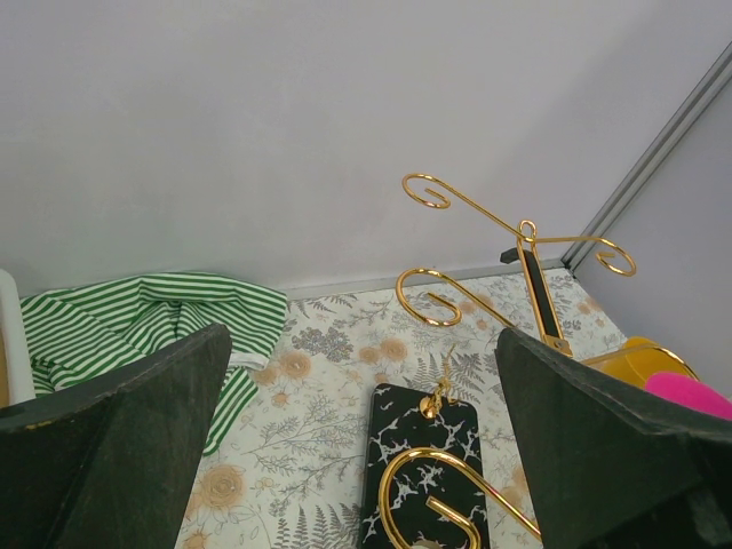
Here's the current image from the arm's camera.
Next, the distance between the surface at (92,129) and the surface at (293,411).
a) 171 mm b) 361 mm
b
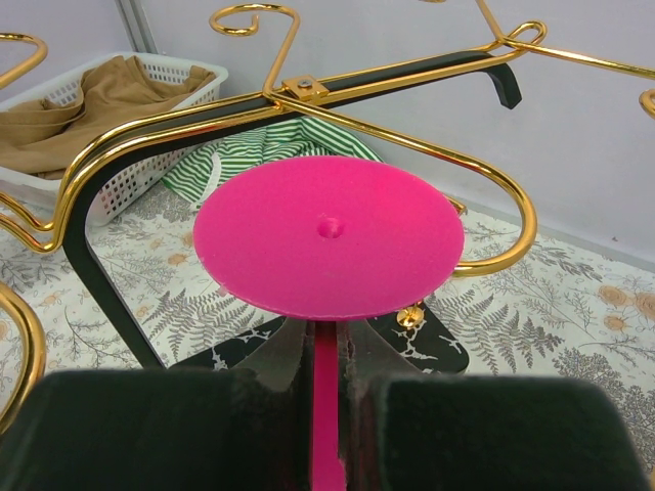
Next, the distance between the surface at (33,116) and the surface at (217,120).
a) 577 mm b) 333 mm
a
